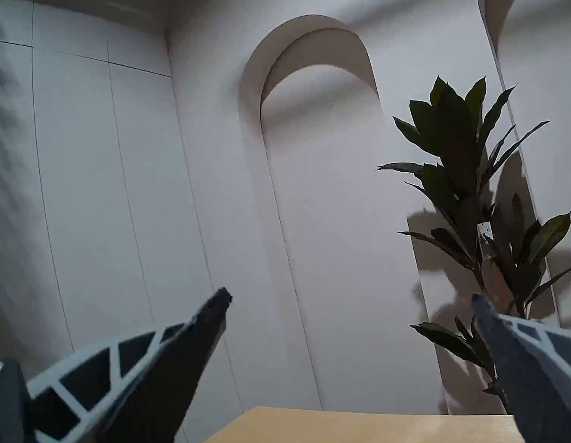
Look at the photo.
Give me the range from the camera to the surface at (483, 289). [metres]
The surface at (483, 289) sits about 1.2 metres away.

is the surface at (250, 398) more distant from the lens than the surface at (549, 173)
Yes or no?
Yes.

Would you say the surface at (263, 129) or the surface at (442, 192) is farther from the camera?
The surface at (263, 129) is deeper.

How far does the surface at (148, 157) lie from the point of view of this shot (metres)?
I'd estimate 2.0 metres.

how far is it the surface at (148, 157) to the surface at (549, 173)
[metres]
Approximately 1.9 metres.

The surface at (143, 179) is how far from the camera (metres)?
The surface at (143, 179) sits about 2.0 metres away.

Distance from the surface at (250, 398) to the surface at (442, 192) (metres)?
About 1.6 metres.

